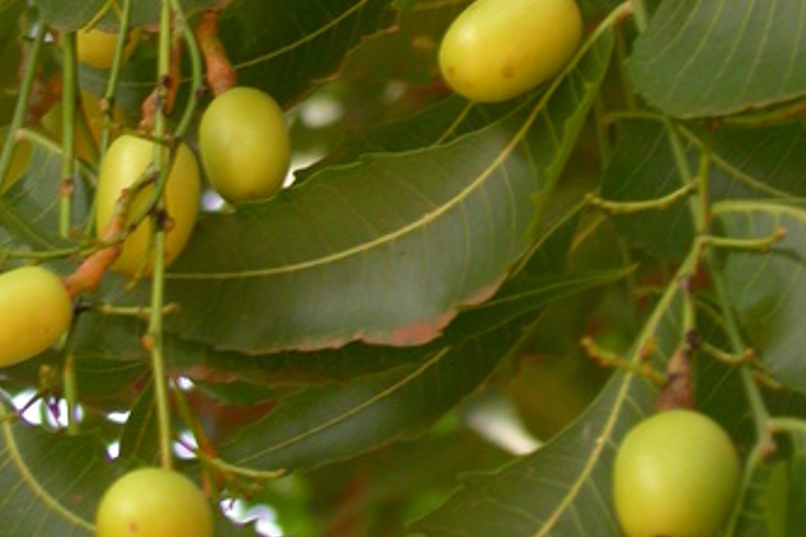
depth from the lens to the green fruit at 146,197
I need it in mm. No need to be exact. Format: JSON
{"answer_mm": 358}
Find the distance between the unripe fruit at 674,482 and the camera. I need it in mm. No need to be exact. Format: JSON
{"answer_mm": 320}
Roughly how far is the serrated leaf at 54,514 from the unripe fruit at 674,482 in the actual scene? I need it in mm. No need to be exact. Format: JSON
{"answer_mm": 69}
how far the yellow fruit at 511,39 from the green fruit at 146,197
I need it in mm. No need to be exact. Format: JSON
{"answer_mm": 46}
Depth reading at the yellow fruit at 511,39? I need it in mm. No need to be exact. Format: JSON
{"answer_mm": 358}
